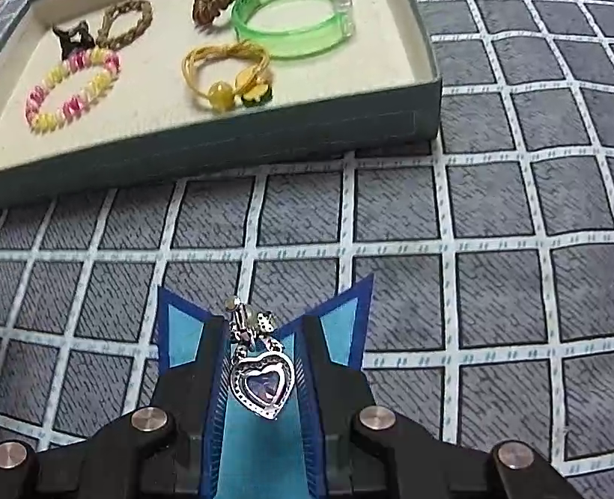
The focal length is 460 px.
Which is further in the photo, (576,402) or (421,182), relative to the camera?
(421,182)

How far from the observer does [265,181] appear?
203 mm

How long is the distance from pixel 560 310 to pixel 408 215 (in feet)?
0.236

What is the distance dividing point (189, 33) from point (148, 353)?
203 millimetres

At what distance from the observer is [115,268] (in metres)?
0.195

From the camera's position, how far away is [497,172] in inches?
7.22

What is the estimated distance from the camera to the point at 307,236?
0.603 ft

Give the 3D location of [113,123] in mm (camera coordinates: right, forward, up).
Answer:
(-109, 237, 70)

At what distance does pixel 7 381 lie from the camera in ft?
0.575

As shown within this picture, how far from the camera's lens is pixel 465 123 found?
0.655 feet

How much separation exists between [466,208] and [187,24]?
0.705 feet

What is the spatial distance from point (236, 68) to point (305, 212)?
0.104 m

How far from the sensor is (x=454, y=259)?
169mm

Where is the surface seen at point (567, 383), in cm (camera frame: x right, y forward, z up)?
(9.3, 14.0, -4.8)

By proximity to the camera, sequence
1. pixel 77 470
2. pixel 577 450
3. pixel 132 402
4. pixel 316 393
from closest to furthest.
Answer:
pixel 77 470
pixel 316 393
pixel 577 450
pixel 132 402

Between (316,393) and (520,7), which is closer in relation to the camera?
(316,393)

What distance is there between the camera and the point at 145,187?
0.702ft

